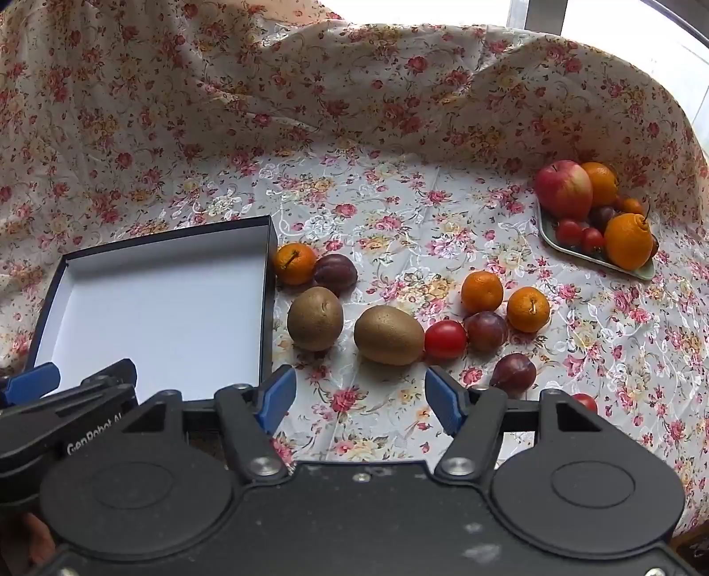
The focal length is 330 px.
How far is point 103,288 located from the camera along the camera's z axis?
32.0 centimetres

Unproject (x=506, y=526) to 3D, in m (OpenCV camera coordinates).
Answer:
(0.023, 0.038, 0.040)

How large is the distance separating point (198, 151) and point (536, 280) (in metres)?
0.479

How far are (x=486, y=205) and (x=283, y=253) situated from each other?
0.780 ft

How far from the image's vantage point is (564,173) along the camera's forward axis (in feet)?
1.018

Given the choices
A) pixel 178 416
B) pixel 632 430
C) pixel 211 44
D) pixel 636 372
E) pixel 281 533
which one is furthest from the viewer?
pixel 211 44

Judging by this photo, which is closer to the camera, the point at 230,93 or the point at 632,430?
the point at 632,430

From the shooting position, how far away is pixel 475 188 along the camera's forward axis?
1.284 feet

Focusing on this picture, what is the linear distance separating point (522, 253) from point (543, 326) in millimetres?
90

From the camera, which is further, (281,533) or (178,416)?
(178,416)

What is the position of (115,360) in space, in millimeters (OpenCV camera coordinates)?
(-263, 73, 271)

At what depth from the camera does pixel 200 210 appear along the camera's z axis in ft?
1.280

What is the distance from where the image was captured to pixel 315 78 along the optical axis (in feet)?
1.244

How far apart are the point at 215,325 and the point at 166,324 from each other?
60mm

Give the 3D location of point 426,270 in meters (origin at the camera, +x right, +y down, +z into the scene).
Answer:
(0.062, -0.021, 0.325)

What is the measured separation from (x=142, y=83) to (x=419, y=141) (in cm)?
41.1

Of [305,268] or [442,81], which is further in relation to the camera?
[442,81]

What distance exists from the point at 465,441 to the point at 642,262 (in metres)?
0.382

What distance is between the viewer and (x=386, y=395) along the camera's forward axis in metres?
0.259

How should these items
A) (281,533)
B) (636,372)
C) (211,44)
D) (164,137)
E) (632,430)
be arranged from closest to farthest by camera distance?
(281,533) < (632,430) < (636,372) < (211,44) < (164,137)

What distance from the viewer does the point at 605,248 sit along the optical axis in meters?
0.316

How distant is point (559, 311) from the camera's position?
11.48 inches

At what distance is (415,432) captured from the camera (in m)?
0.241
